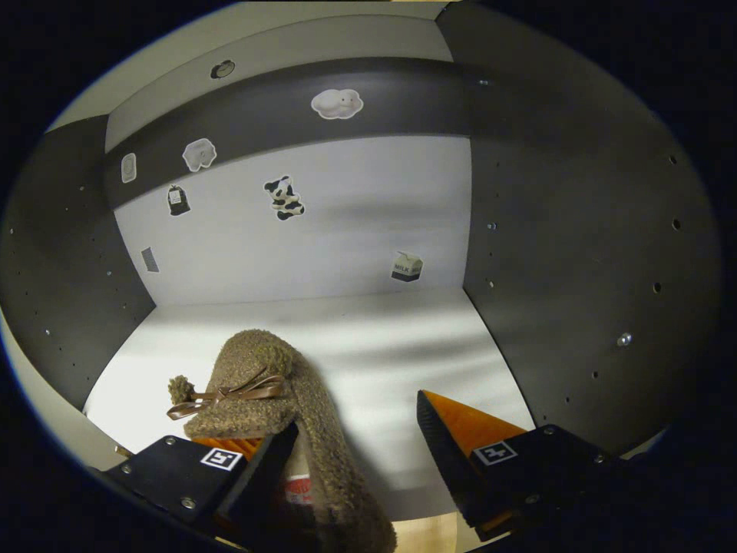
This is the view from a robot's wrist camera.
The estimated depth of the shelf at (x=384, y=331) from the camera is 10 in.
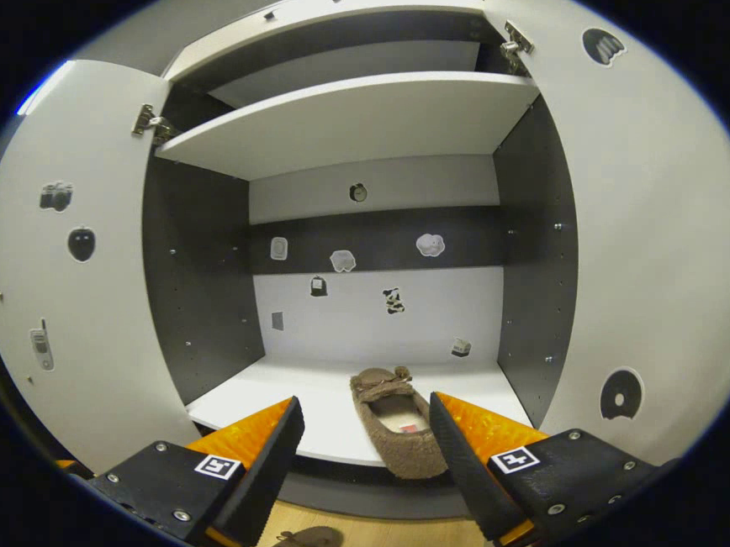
The estimated depth of the point at (x=426, y=198) from the camera is 18 in.
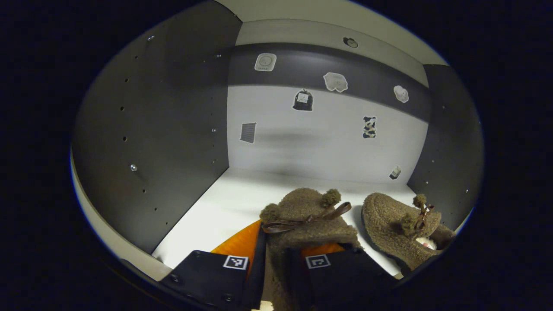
The estimated depth of the point at (x=362, y=90) from the camera is 8 in.
